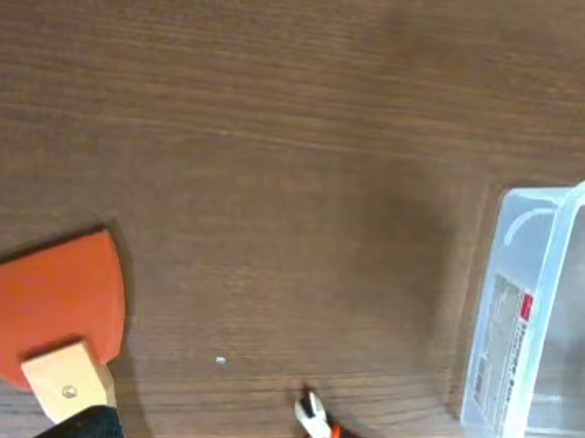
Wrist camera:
Q1. Say the depth of the spot at pixel (147,76). Answer in inches.
A1. 12.1 inches

Q2. What's the depth of the spot at pixel (407,369) in this frame in inches?
A2. 12.9 inches

Q3. Report the point-to-point distance between the spot at pixel (407,369) and the spot at pixel (10,102). Answer in inches.
A3. 10.6 inches

Q4. Straight-line distance, the spot at pixel (134,256) to the spot at pixel (147,76) in inches?
A4. 3.9 inches

Q5. Judge whether the spot at pixel (42,348) lies more than 20 inches away from the camera. (Y/N)
A5. N

Q6. Looking at this photo, what's the depth of the spot at pixel (134,256) in inches?
A6. 12.6 inches

Q7. The spot at pixel (42,348) is how far from the spot at pixel (346,172) in inches?
A7. 7.7 inches

